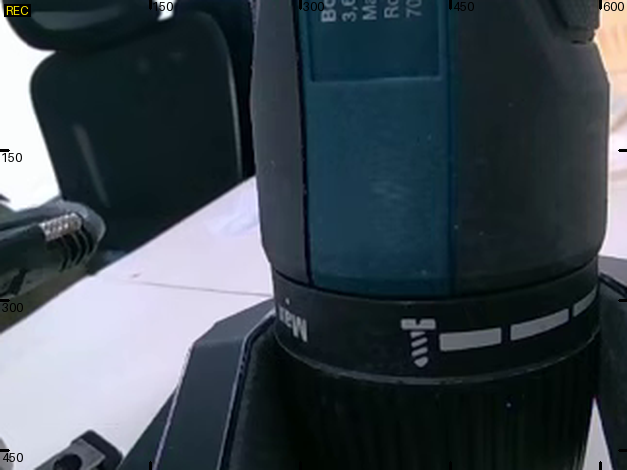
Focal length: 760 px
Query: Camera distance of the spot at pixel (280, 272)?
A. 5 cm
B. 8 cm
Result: B
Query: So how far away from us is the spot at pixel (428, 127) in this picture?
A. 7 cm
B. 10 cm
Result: A
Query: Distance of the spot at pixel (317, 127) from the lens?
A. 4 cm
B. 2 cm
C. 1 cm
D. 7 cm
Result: D
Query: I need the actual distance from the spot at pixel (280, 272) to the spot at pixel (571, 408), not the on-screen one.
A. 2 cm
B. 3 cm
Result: B
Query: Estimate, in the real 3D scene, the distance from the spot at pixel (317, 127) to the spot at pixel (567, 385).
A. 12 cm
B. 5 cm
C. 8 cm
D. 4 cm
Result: D
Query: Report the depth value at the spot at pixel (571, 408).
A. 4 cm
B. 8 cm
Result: B
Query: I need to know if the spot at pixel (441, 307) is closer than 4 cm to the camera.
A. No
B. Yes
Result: A
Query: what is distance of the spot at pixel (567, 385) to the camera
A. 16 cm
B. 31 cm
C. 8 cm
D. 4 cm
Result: C
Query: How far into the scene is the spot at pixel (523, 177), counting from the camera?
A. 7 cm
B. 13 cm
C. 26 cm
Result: A
